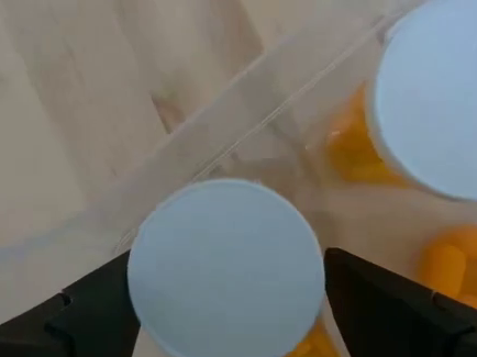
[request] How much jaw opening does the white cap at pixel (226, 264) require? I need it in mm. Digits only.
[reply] 45
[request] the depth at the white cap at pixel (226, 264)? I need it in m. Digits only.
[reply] 0.083
